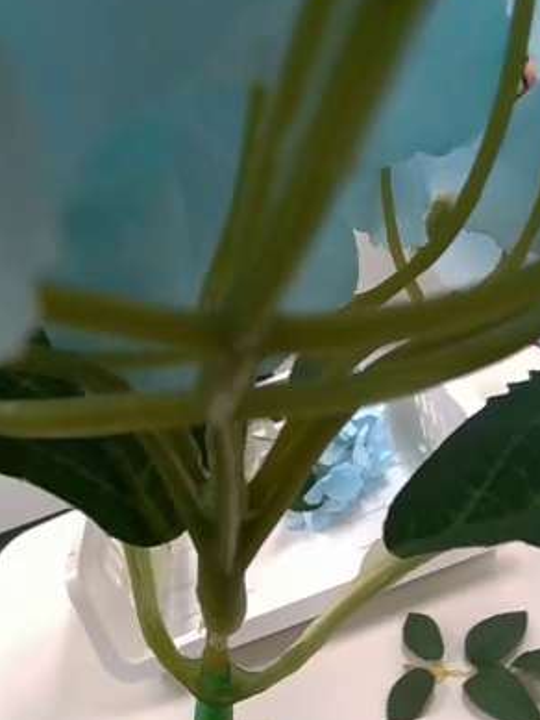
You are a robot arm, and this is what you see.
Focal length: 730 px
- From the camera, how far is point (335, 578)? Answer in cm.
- 63 cm
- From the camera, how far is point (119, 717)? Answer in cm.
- 59 cm
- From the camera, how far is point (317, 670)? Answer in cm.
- 56 cm
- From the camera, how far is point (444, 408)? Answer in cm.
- 65 cm
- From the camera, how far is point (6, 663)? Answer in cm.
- 71 cm
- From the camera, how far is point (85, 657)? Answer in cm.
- 68 cm
